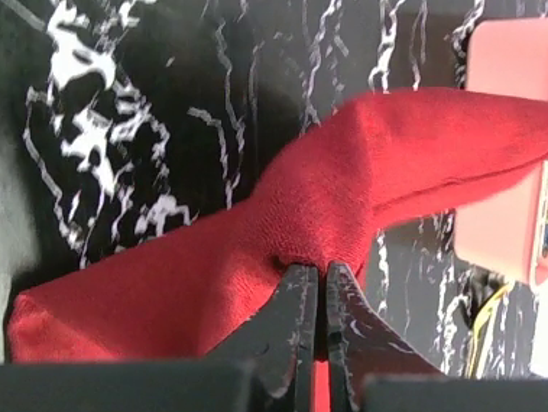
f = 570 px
Please report the distance between the lens and the spot at (392,314). Roughly is fine. 47 cm
Can you tell how much farther the camera is from the spot at (516,88) than from the spot at (51,357)? Roughly is fine. 18 cm
Out of the spot at (70,114) and the spot at (382,242), which one is the farther away? the spot at (382,242)
please estimate depth for the spot at (480,35)
Roughly is fine. 45 cm
How far do you reckon the spot at (480,35) is from the spot at (516,88)? Roughly is fine. 6 cm
